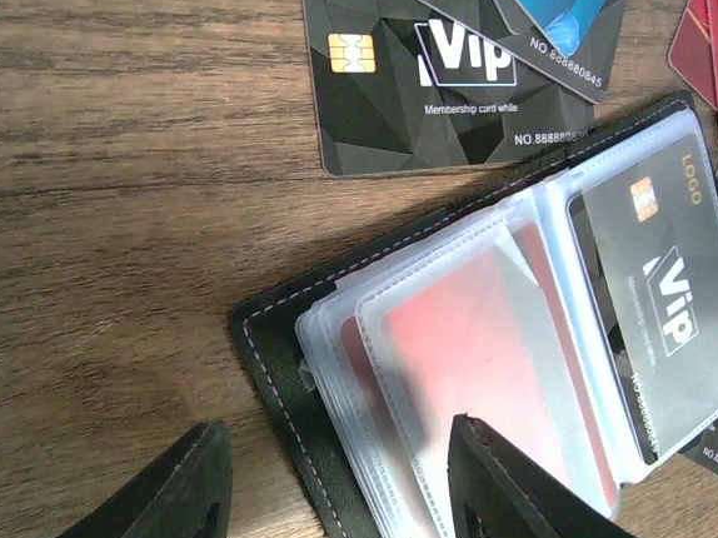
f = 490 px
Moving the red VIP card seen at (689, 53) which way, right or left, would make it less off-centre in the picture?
Left.
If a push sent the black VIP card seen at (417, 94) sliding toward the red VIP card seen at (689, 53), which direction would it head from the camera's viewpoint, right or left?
Right.
